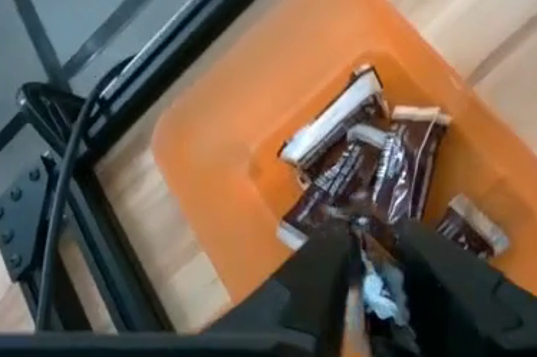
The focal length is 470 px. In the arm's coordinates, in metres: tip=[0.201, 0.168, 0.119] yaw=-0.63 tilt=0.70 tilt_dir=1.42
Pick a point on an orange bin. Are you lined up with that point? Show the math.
Orange bin: at (211, 139)
Where the gripper would land if lowered vertically: (447, 259)
Offset right in the image ≈ -0.115 m
Offset up in the image ≈ 0.063 m
Image right, in the arm's axes = (cos(yaw), sin(yaw)) = (cos(-0.63), sin(-0.63)) = (0.808, -0.589)
Image up, in the arm's axes = (-sin(yaw), cos(yaw)) = (0.589, 0.808)
Move = offset right · image right + offset up · image up = -0.115 · (0.808, -0.589) + 0.063 · (0.589, 0.808) = (-0.056, 0.119) m
Target = tip + move = (0.201, 0.168) + (-0.056, 0.119) = (0.145, 0.287) m
Length of the move = √((-0.056)² + 0.119²) = 0.132 m
Lined up (within 0.02 m)? 0.132 ≥ 0.02, so no
